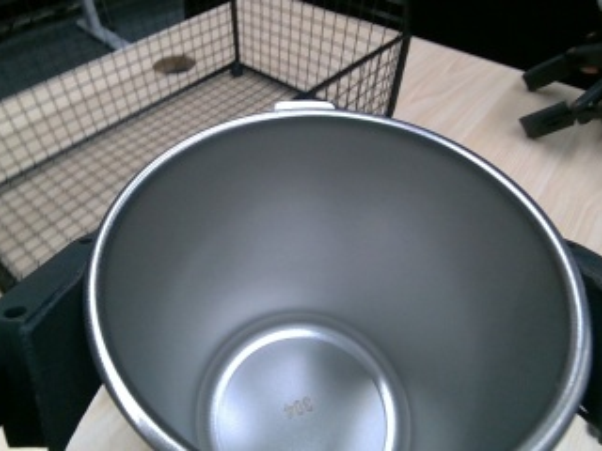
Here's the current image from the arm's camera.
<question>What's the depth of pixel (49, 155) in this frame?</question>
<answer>The camera is 35.5 centimeters from pixel (49, 155).</answer>
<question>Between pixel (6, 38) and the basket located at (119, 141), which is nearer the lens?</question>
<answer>That's the basket located at (119, 141).</answer>
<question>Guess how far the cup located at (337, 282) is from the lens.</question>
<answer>I'd estimate 10.9 centimeters.</answer>
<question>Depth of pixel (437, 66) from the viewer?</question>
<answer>Roughly 49.5 centimeters.</answer>
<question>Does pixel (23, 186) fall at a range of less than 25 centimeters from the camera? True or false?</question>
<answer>False.</answer>
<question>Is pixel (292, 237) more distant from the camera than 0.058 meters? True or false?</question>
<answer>True.</answer>
